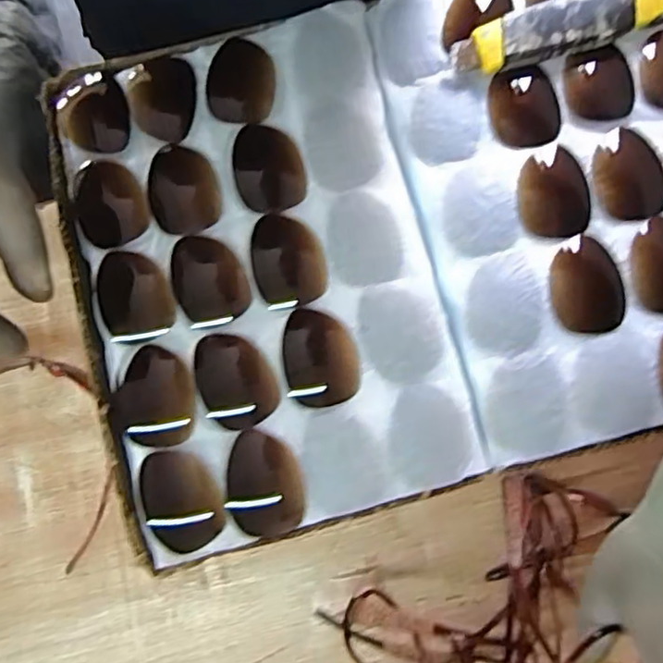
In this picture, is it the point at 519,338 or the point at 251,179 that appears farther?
the point at 251,179

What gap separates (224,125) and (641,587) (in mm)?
353

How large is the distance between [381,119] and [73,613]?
16.76 inches

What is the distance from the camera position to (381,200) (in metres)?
0.395

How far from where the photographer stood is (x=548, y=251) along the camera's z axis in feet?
1.256

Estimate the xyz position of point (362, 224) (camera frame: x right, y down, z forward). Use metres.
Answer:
(0.020, -0.068, 0.395)

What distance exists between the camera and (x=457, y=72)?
1.298ft

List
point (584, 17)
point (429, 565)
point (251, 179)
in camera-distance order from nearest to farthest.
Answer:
point (584, 17) → point (251, 179) → point (429, 565)

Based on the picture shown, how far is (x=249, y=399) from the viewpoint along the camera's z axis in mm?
426

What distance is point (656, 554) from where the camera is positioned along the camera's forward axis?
30.4 centimetres

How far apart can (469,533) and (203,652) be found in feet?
0.706

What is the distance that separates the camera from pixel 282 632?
19.36 inches

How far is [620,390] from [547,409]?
0.044 m

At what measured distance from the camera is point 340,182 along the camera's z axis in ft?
1.303

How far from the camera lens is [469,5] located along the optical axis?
1.388ft

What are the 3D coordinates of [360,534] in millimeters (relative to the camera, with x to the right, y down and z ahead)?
(23, 152, 494)

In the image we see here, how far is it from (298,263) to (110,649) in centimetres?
32.1

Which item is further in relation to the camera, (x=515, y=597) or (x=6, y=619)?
(x=6, y=619)

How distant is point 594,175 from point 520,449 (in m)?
0.177

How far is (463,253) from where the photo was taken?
0.392 meters

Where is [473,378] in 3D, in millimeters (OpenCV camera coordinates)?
(88, 28, 387)

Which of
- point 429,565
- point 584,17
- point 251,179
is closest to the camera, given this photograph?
point 584,17

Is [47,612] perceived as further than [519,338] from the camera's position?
Yes
